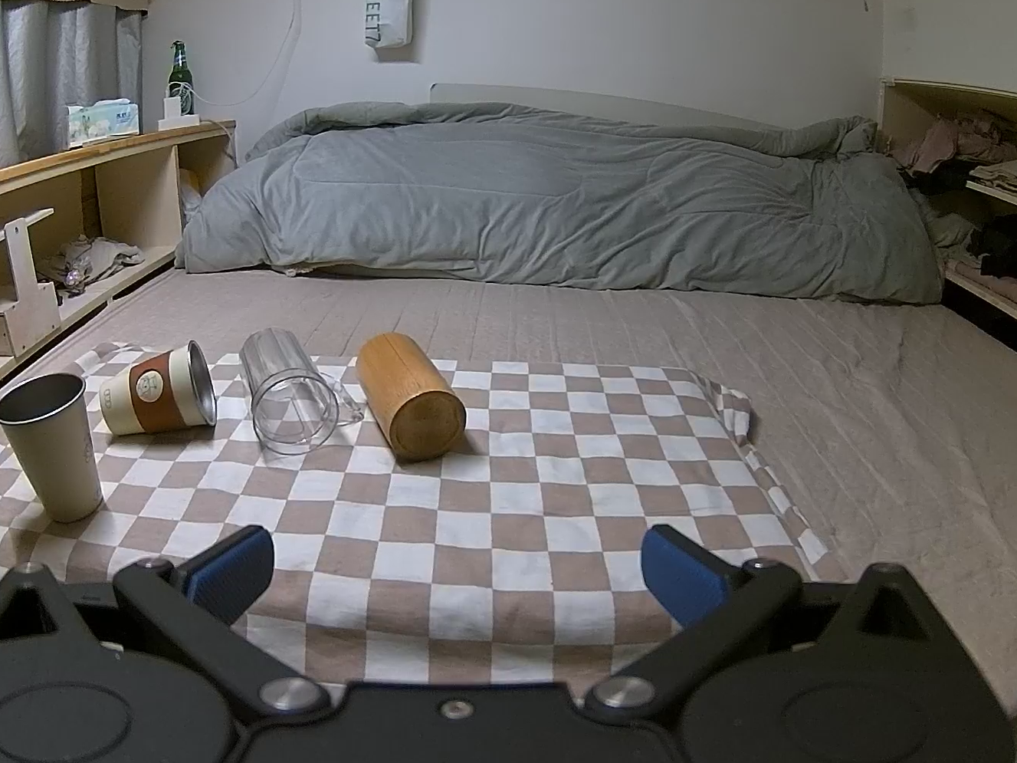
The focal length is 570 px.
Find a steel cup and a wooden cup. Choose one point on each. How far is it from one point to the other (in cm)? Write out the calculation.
Steel cup: pixel (53, 446), depth ≈ 35.0 cm
Wooden cup: pixel (412, 405), depth ≈ 46.4 cm
Offset across the image ≈ 27.0 cm
Depth offset = 46.4 − 35.0 = 11.4 cm
Distance = √(offset across the image² + depth offset²) = √(27.0² + 11.4²) = 29.3 cm
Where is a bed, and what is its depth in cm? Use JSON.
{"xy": [871, 393], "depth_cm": 76.2}
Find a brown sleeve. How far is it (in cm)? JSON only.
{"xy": [163, 399], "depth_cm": 47.6}
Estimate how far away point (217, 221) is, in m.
1.128
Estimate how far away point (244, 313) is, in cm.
97.8
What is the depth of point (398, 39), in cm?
125.9
